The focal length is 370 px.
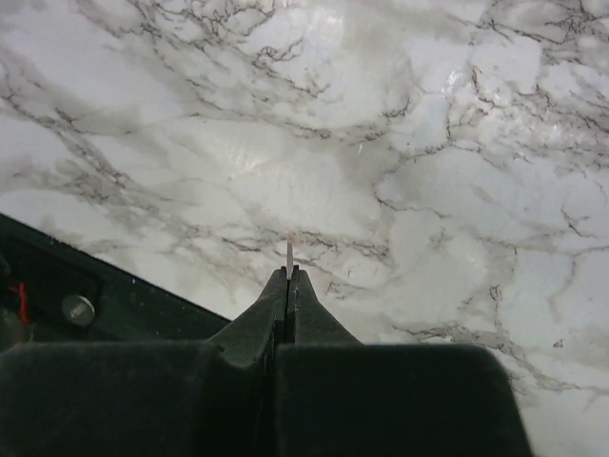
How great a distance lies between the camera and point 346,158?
0.256 metres

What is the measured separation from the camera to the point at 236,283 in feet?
0.988

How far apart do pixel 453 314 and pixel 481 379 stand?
0.920 ft

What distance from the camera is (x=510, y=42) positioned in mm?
221

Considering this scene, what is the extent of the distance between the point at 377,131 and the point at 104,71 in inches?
7.53

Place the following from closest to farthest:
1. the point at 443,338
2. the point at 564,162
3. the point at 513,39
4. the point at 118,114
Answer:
the point at 513,39 < the point at 564,162 < the point at 118,114 < the point at 443,338

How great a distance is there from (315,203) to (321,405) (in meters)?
0.242

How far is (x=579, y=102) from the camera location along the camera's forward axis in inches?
8.96

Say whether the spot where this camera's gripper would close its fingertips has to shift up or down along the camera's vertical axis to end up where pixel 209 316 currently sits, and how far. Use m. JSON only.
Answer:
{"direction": "down", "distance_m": 0.053}

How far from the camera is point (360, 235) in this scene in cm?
27.5

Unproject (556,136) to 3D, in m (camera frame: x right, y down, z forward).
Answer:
(0.159, -0.060, 0.236)

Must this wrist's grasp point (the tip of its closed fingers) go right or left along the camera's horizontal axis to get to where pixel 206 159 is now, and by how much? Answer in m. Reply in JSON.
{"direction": "left", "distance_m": 0.066}

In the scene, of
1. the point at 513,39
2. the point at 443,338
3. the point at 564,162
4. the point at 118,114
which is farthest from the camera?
the point at 443,338

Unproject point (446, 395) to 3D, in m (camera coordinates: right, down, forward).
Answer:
(0.012, 0.014, 0.031)

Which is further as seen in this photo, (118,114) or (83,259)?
(83,259)

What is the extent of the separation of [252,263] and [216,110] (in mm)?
116

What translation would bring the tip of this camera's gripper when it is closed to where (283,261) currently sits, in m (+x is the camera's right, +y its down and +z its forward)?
(-0.012, 0.004, 0.140)

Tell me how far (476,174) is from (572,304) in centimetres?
12.7

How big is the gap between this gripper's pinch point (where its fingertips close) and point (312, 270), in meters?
0.141

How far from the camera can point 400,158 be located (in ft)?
0.827

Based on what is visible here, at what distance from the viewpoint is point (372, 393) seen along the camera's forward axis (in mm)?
31

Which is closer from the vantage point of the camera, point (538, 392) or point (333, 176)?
point (333, 176)

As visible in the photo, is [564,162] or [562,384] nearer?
[564,162]

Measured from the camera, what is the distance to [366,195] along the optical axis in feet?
0.865

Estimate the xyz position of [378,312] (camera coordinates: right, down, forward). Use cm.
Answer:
(5.6, 6.5, 29.6)

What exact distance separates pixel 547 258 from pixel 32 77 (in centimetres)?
38.8

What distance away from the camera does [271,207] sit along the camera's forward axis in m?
0.275
